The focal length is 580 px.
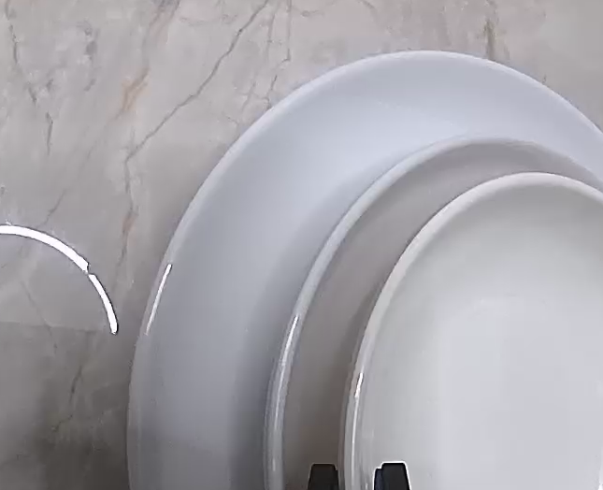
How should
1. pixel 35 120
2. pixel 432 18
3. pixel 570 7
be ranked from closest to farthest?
pixel 35 120, pixel 432 18, pixel 570 7

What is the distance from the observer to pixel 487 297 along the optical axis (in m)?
0.146

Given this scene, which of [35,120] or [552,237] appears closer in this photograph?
[35,120]

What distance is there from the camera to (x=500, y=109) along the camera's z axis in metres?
0.168

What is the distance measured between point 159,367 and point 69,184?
53mm

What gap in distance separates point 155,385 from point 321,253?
4.6 cm

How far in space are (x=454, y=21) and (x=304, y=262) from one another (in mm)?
125

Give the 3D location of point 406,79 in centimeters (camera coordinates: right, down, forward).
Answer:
(2.8, -4.6, 15.2)

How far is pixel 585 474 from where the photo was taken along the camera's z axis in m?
0.150

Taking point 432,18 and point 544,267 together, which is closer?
point 544,267

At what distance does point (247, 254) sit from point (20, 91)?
0.074 m

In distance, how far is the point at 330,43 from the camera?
0.567 ft

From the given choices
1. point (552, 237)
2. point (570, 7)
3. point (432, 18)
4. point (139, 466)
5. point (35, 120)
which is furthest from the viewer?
point (570, 7)

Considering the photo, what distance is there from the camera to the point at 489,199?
14.0 centimetres

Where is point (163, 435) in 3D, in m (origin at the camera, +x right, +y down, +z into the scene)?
(-0.028, 0.036, 0.106)

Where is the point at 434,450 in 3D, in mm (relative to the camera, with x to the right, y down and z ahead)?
(32, 49, 129)

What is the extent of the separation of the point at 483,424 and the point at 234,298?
2.84 inches

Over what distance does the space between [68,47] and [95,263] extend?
0.193 feet

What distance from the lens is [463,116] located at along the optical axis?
162 millimetres

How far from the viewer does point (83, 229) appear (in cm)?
13.1

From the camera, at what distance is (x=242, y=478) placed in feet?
0.361

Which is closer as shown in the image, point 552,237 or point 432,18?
point 552,237

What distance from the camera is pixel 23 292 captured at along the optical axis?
123 mm
